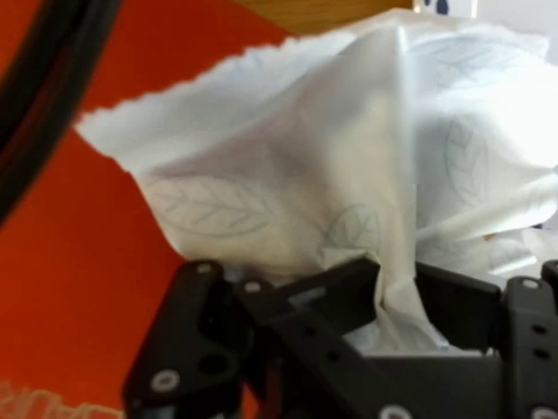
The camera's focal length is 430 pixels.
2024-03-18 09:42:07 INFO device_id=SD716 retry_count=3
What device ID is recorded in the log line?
The device ID is SD716.

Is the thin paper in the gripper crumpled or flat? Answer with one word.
Crumpled

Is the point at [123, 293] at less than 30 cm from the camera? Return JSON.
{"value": true}

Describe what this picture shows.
A black robotic gripper holds a piece of thin white paper with a leaf pattern, above an orange-red surface with a black cable-like loop at the upper left.

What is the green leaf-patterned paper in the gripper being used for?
The paper is white, not green.

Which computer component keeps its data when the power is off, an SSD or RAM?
An SSD.

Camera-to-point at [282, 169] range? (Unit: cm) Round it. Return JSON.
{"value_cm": 15}

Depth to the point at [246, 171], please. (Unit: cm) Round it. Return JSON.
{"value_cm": 14}

